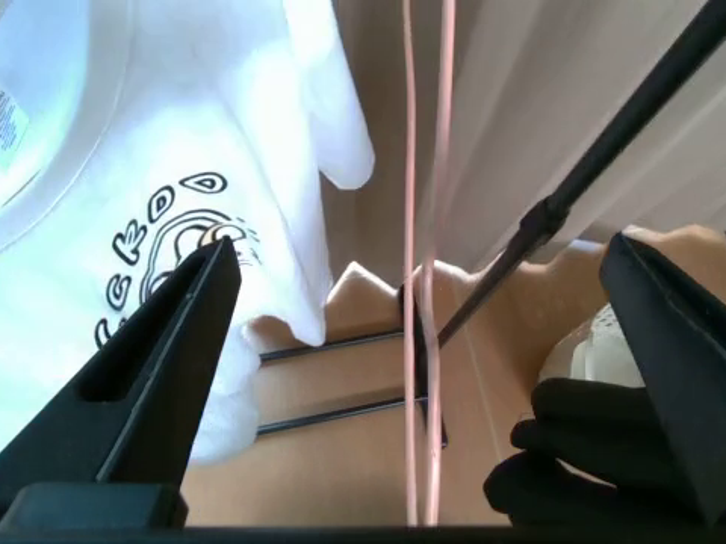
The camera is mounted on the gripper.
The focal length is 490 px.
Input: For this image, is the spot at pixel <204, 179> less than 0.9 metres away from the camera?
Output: Yes.
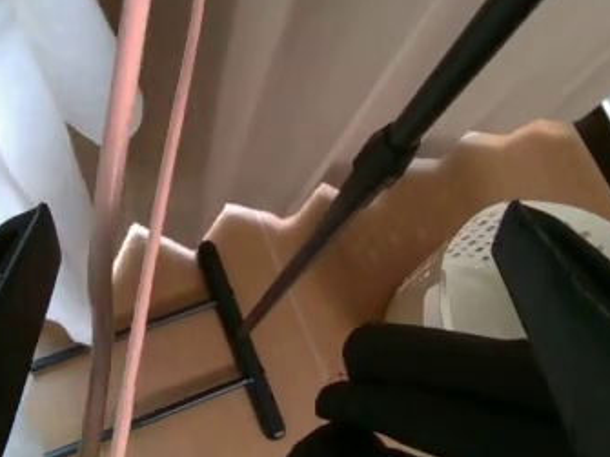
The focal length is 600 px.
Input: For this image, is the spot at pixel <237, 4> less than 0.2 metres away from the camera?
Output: No.
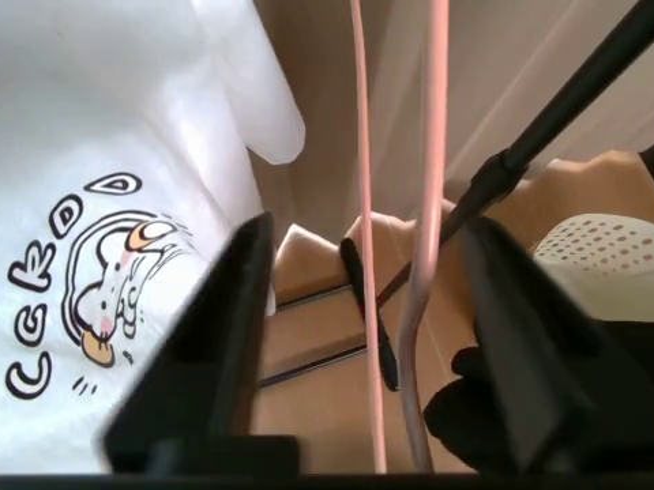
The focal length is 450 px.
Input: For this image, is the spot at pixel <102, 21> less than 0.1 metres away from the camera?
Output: No.
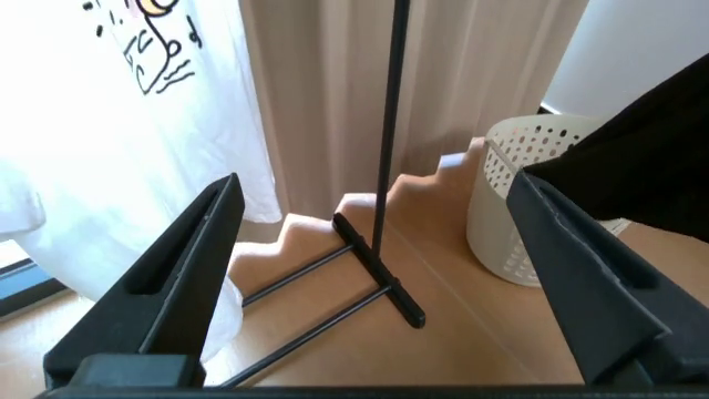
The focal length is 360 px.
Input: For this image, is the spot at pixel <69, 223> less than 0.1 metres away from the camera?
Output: No.
